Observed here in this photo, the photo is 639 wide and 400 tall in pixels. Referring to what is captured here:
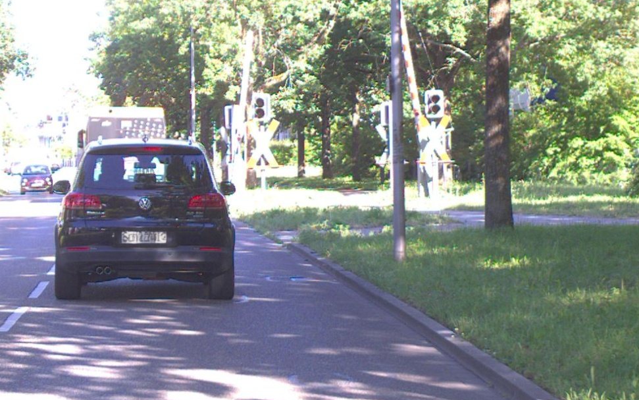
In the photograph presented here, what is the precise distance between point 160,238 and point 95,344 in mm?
4276

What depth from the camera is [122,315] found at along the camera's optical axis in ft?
68.2

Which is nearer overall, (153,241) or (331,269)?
(153,241)

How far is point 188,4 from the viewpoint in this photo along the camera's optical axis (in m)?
71.7

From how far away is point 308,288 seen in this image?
2507 centimetres

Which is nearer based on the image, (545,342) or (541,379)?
(541,379)

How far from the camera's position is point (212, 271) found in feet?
72.6

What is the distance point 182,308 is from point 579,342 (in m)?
6.65

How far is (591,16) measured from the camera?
72.1m

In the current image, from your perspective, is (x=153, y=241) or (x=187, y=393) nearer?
(x=187, y=393)

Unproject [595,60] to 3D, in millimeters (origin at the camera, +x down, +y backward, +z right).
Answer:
(-4887, -80254, 9735)

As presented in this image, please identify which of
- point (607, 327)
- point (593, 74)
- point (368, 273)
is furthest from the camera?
point (593, 74)

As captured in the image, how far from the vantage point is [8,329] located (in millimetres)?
19080

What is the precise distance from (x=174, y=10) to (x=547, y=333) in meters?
56.9

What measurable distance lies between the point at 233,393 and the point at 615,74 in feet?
209

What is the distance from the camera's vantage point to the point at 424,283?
75.4 feet

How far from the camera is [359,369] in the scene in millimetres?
15875

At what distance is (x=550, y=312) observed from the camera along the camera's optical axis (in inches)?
728

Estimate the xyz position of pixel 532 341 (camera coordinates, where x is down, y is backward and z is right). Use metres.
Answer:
(1.01, -16.24, 1.52)

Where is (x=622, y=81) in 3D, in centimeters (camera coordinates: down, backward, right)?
(-358, -6881, 916)

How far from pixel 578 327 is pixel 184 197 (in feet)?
20.2

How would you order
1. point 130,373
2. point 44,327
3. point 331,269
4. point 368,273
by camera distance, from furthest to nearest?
point 331,269 > point 368,273 > point 44,327 > point 130,373

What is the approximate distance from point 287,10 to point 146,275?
51418mm
